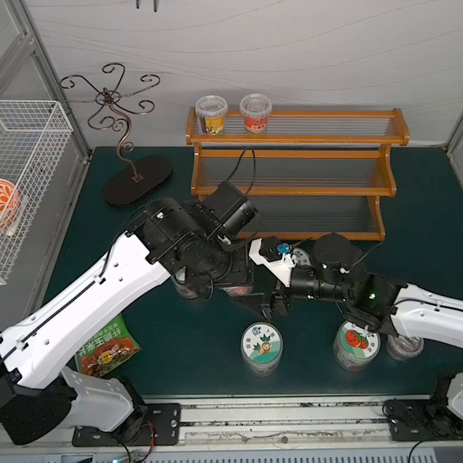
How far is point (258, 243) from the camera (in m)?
0.619
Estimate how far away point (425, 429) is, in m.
0.747
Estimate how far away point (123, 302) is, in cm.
43.7
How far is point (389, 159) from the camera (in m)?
0.972
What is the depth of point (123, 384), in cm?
66.4
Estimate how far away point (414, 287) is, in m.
0.580
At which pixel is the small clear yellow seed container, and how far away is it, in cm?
(211, 110), 82.4 cm
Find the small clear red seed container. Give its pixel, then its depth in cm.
(256, 108), 83.5 cm
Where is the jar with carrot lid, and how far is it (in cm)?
(262, 342), 77.4 cm
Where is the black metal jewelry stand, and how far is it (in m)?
(122, 189), 1.130 m
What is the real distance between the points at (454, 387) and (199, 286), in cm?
46.8
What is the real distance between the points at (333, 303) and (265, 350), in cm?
23.5
